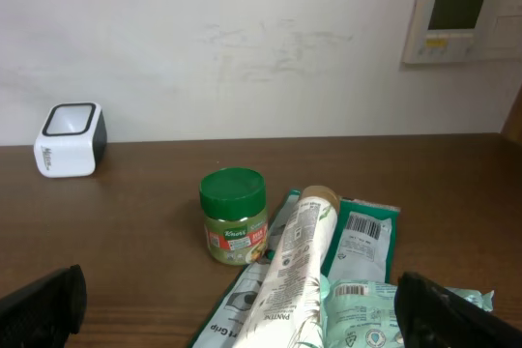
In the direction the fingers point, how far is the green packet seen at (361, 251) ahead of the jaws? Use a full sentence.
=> In the pointing direction, the distance still to close between the jaws and the green packet seen at (361, 251) is 192mm.
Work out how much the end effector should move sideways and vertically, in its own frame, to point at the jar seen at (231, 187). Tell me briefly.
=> Shift 2mm to the left and 66mm down.
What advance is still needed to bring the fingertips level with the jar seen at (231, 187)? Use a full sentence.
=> Only counting the approach direction, the jar is forward of the fingertip plane by 196mm.
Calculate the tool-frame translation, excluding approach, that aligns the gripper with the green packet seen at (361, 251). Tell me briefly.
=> You'd move 133mm to the right and 139mm down.
